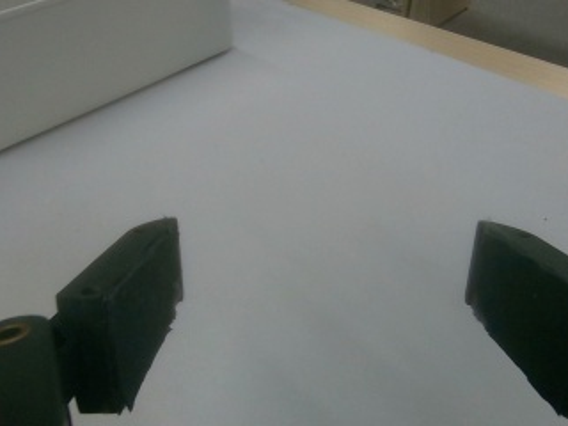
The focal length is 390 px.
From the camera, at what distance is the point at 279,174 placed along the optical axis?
0.888ft

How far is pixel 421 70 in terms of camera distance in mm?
342

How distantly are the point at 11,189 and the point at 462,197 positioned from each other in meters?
0.312

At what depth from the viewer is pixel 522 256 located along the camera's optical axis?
0.258 feet

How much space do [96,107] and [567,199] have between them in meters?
0.361

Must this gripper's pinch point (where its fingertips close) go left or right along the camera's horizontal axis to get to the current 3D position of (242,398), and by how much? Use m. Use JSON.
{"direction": "left", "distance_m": 0.030}

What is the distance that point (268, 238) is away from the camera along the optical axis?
23.6cm

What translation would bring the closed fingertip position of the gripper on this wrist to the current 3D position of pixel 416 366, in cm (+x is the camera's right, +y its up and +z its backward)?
(5.2, -6.6, -6.9)

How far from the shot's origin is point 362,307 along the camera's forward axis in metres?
0.203

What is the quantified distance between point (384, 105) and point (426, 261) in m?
0.151

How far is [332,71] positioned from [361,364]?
0.263 metres

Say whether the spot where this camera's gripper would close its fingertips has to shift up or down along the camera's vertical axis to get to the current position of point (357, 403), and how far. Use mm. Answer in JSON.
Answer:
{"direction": "down", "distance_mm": 80}

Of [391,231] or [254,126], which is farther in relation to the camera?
[254,126]

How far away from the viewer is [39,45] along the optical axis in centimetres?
28.3

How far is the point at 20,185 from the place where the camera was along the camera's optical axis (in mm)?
281

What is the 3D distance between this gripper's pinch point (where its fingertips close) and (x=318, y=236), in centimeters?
12.3

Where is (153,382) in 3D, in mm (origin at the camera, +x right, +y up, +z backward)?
(-63, -82, -186)

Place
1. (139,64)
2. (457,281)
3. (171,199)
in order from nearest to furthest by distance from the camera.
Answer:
(457,281) → (171,199) → (139,64)

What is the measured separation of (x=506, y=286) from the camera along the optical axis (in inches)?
3.27

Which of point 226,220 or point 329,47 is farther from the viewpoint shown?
point 329,47

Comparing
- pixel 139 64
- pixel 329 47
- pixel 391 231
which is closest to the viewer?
pixel 391 231

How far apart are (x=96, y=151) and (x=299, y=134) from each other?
0.517 feet

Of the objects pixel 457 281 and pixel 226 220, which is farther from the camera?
pixel 226 220

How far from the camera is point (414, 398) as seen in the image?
0.566 feet

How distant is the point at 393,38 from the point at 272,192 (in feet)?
0.771

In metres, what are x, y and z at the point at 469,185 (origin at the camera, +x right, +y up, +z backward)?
(0.122, 0.018, -0.251)

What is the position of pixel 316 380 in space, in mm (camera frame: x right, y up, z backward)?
(16, -79, -181)
